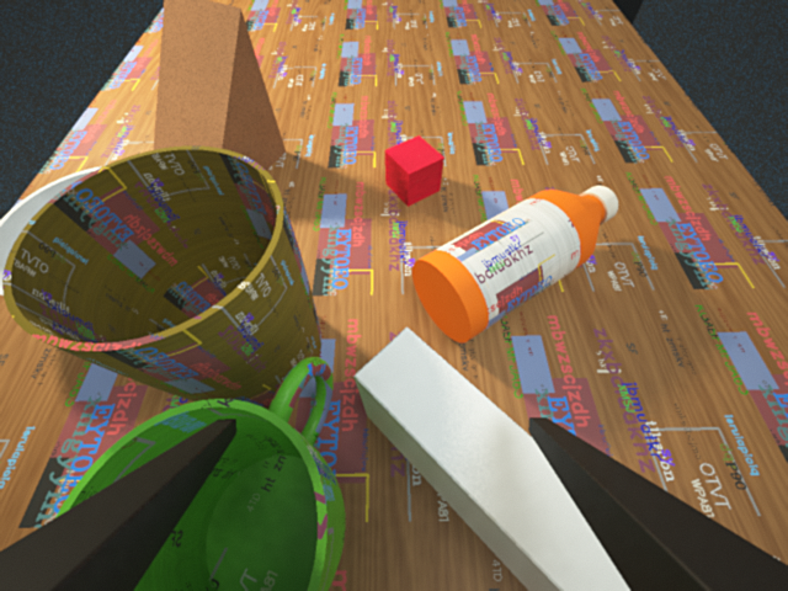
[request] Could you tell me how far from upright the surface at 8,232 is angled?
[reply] about 8°
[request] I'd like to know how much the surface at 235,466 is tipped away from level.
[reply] about 82°
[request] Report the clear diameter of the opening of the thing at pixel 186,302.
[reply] about 106 mm
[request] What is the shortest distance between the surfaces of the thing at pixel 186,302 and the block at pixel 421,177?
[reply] about 133 mm
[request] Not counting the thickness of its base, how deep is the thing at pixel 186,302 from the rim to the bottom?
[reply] about 129 mm
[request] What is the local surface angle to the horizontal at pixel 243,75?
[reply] about 90°
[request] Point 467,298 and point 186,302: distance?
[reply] about 194 mm
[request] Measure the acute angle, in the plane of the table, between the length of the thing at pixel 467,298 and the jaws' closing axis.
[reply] about 33°
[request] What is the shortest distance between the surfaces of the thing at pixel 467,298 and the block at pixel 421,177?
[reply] about 81 mm
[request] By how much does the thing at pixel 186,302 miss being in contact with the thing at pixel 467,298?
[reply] about 74 mm
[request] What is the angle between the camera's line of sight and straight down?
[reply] about 31°
